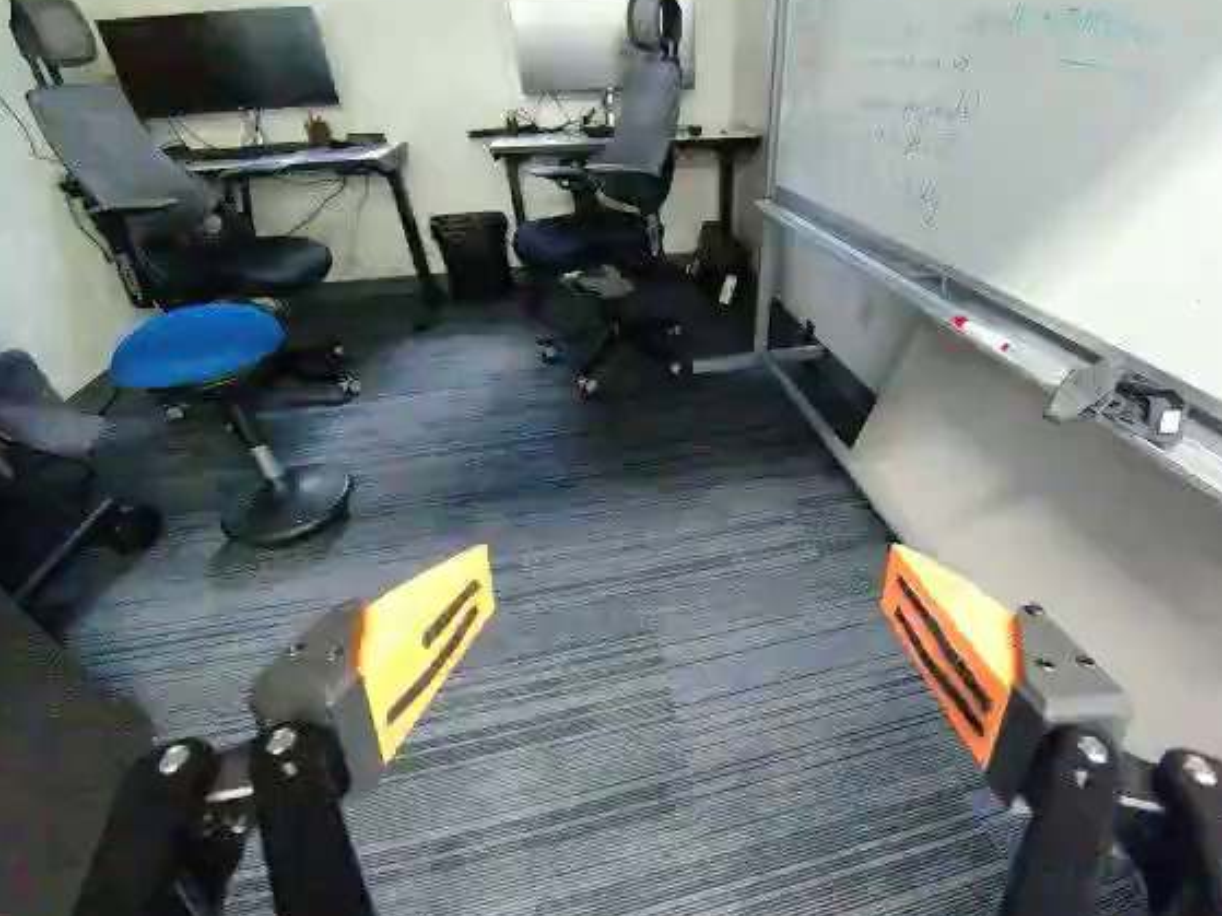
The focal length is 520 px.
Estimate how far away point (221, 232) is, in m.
1.881
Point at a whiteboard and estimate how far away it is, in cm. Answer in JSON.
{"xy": [1087, 99], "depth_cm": 69.1}
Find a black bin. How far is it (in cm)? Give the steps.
Pixel: (471, 241)
Edges: (468, 212), (475, 299)
Apparent size = √((475 − 468)² + (299 − 212)²) = 87 px
Actual size ≈ 43.5 cm
Depth = focal length × actual size / apparent size = 520 × 43.5 / 87 = 260.0 cm
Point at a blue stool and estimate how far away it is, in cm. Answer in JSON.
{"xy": [200, 350], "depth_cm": 110.5}
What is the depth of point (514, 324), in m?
2.546
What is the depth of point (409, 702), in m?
0.137
